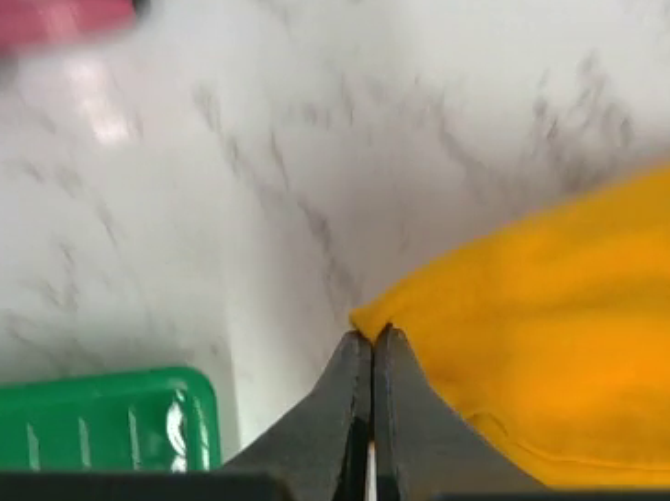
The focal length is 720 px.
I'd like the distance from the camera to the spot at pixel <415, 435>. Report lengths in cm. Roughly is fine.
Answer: 9 centimetres
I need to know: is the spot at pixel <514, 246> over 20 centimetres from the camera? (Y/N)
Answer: Y
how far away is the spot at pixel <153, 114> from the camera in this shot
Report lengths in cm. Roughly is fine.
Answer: 41 centimetres
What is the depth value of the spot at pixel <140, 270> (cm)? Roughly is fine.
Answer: 40 centimetres
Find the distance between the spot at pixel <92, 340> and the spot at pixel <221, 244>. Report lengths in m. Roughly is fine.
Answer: 0.08 metres
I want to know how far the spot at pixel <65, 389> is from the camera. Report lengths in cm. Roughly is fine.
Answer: 33 centimetres
